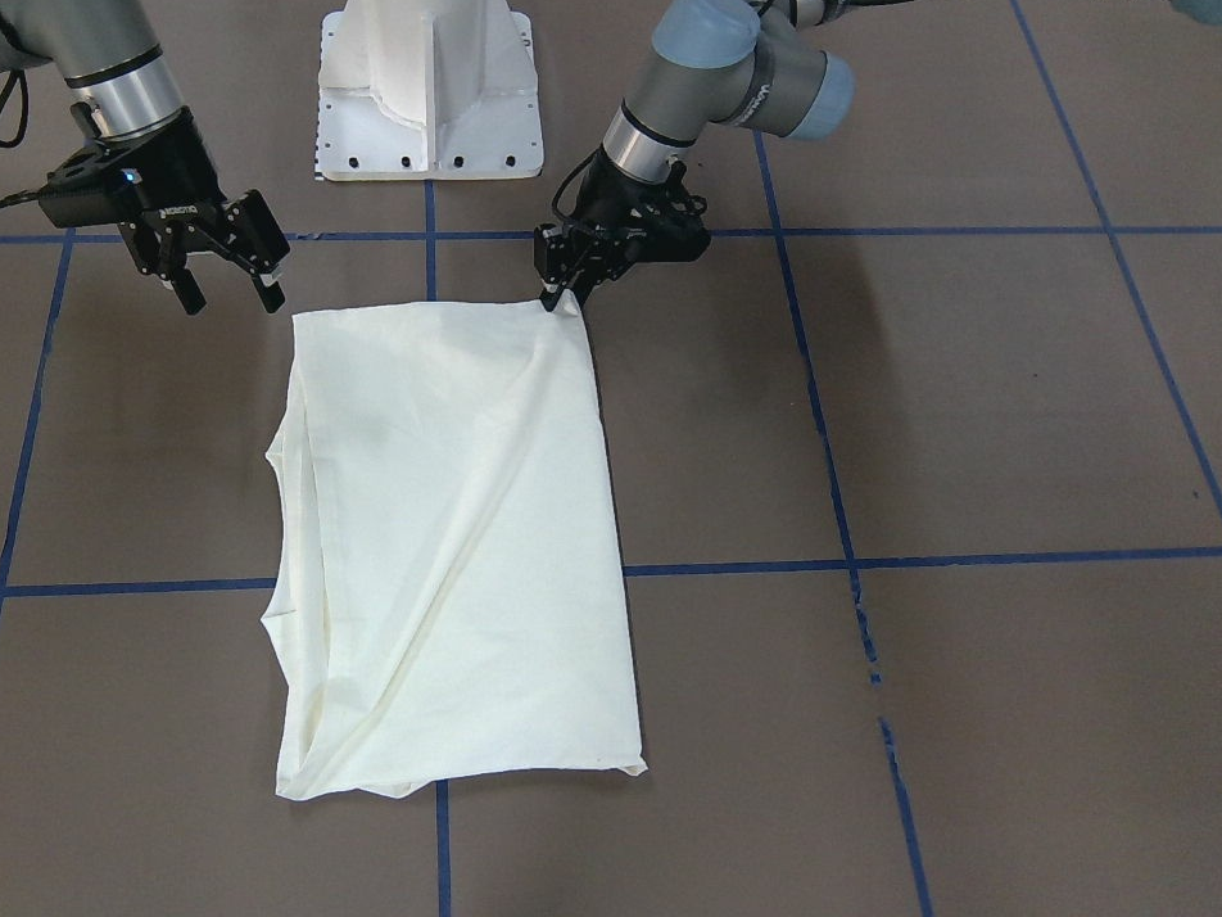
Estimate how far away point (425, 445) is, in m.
0.88
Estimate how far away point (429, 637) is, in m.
0.80
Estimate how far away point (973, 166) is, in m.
1.07
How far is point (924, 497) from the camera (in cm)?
88.7
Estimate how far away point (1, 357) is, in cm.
91.5
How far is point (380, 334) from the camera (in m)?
0.92
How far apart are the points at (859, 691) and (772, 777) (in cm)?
11.8
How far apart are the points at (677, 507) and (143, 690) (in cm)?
52.5
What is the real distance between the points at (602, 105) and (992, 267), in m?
0.49
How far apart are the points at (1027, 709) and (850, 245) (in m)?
0.52
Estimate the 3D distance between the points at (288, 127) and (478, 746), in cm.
75.1
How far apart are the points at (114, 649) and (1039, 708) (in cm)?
83.9
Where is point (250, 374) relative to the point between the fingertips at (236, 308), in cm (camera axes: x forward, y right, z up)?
12.0, -2.1, -4.7
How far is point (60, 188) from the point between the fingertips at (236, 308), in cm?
18.7
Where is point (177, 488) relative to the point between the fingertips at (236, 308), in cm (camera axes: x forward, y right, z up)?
6.1, -7.5, -16.4
